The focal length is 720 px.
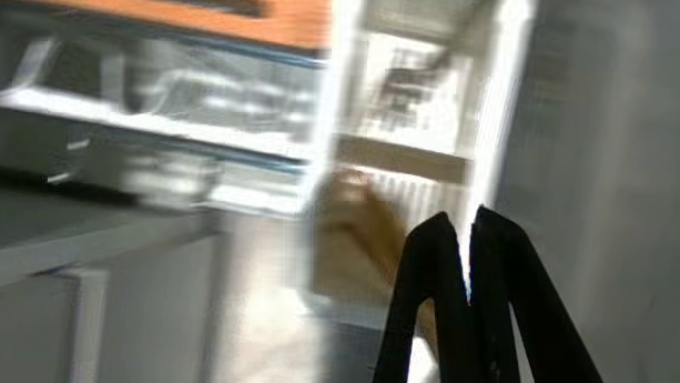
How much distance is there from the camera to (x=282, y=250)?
909 millimetres

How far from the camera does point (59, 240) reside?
18.42 inches

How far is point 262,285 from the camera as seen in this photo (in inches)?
36.35

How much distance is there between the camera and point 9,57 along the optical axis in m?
0.419

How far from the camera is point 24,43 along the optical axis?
1.362ft

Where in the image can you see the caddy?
(425,87)
